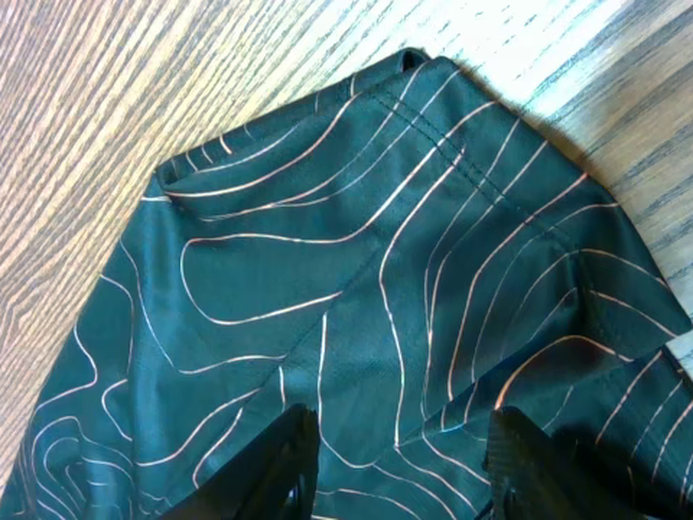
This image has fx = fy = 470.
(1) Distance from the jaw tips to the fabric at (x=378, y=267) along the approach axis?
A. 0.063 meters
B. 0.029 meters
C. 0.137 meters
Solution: A
